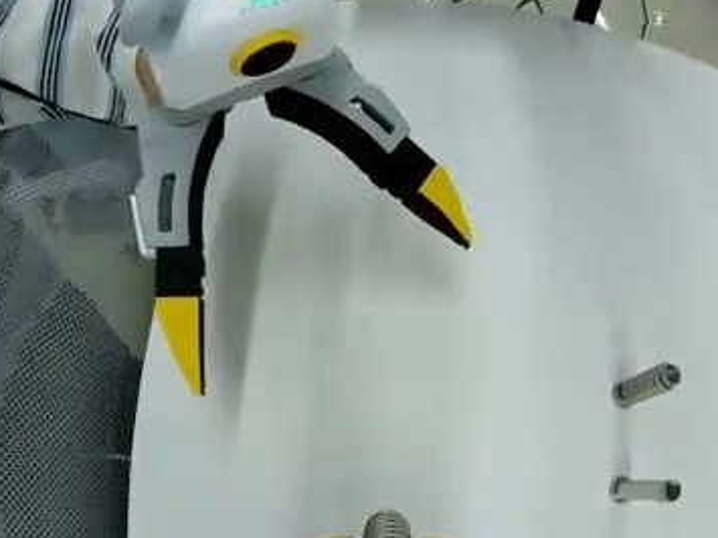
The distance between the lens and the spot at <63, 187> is 25.5 cm.
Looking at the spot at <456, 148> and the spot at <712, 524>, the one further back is the spot at <456, 148>.
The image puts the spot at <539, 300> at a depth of 25.9 cm.
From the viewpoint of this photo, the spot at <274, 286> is 27.7 cm away.
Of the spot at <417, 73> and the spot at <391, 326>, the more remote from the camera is the spot at <417, 73>.
